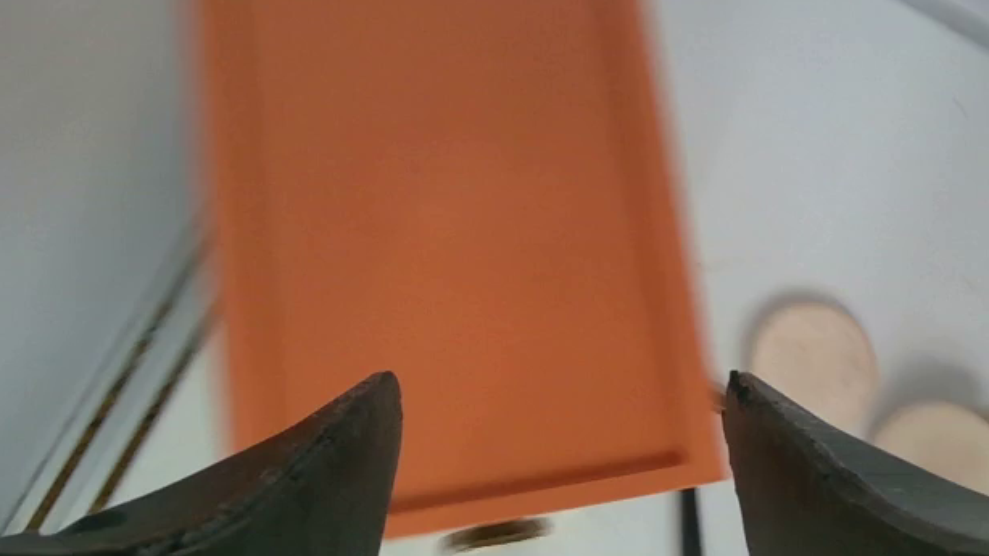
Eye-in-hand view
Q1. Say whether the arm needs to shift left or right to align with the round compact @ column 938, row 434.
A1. Right

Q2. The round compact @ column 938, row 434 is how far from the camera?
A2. 449 mm

